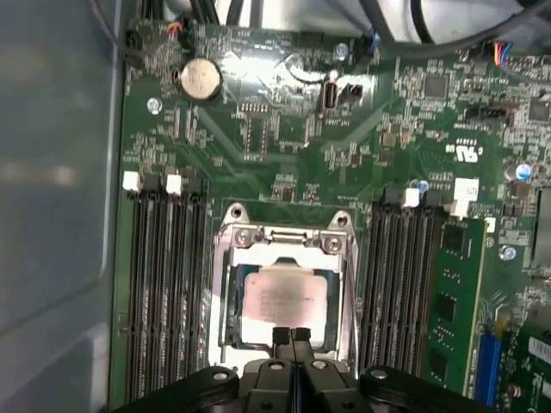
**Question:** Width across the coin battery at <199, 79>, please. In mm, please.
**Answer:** 22 mm

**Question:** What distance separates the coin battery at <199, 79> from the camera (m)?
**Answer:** 0.171 m

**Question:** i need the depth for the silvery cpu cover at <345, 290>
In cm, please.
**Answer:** 18.1 cm

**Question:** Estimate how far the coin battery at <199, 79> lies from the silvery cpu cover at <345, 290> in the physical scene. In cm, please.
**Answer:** 13.2 cm

